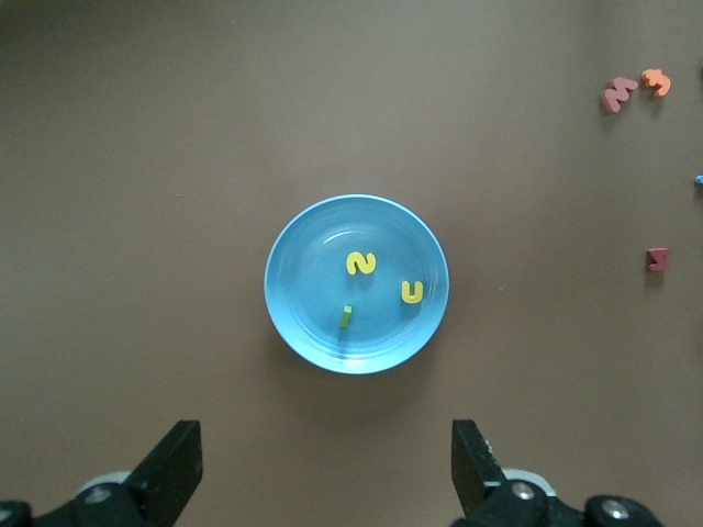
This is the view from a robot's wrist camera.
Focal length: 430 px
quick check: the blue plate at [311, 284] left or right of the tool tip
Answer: Left
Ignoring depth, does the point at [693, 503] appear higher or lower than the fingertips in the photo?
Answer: Lower
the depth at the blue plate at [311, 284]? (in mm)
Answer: 474 millimeters
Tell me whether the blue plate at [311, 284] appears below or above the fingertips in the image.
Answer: Above
